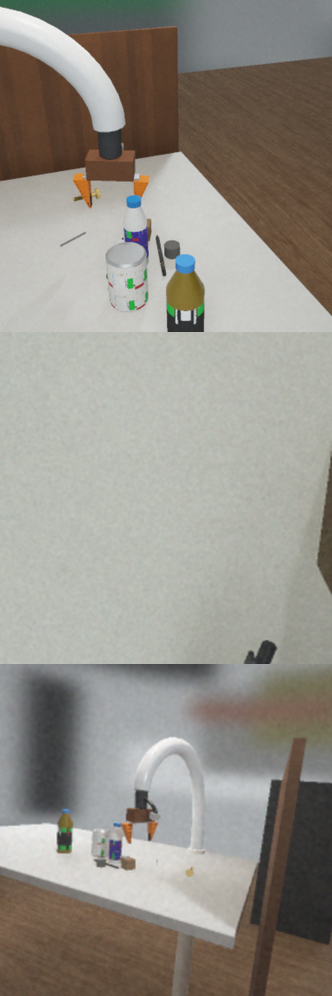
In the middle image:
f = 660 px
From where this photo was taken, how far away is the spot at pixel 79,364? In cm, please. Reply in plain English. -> Looking through the camera, the spot at pixel 79,364 is about 18.4 cm away.
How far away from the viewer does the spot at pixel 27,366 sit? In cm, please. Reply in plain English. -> Relative to the camera, the spot at pixel 27,366 sits at a depth of 18.4 cm.
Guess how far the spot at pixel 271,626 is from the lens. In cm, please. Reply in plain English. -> Measured from the camera, the spot at pixel 271,626 is 20.2 cm away.
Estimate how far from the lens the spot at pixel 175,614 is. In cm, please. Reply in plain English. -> Seen from the camera, the spot at pixel 175,614 lies at a depth of 20.3 cm.
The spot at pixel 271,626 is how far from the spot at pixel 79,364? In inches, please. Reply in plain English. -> Between the spot at pixel 79,364 and the spot at pixel 271,626, the distance is 3.8 in.
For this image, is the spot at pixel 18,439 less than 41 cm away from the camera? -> Yes
